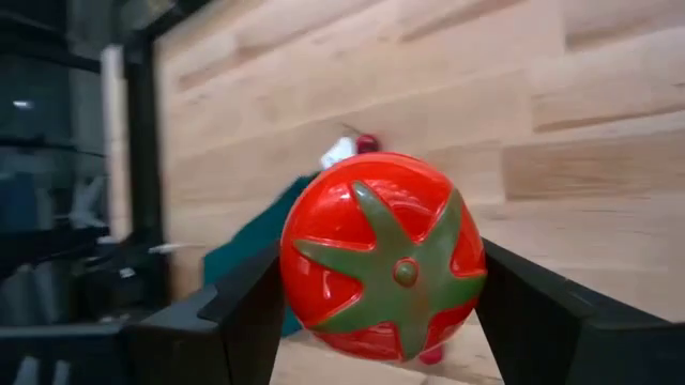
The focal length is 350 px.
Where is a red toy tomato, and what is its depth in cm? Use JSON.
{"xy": [380, 256], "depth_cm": 7.7}
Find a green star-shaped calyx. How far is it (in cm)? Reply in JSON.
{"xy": [405, 270], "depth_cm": 7.6}
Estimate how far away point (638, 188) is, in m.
0.20
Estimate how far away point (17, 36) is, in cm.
256.1
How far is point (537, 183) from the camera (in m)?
0.23
